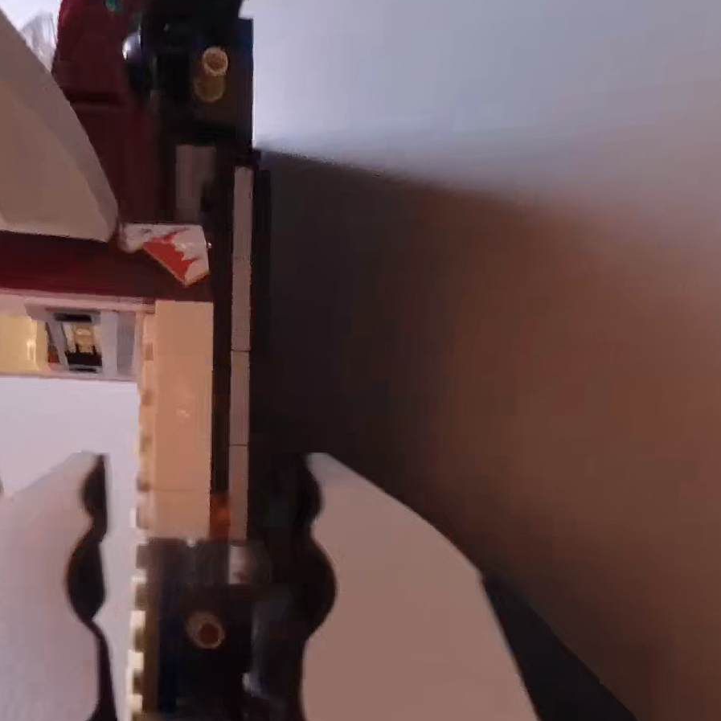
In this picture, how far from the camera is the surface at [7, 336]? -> Around 14.7 centimetres
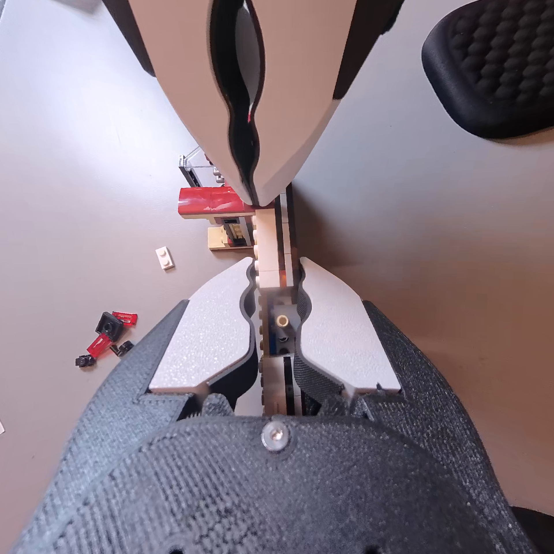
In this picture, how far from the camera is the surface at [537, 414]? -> Around 16.3 centimetres
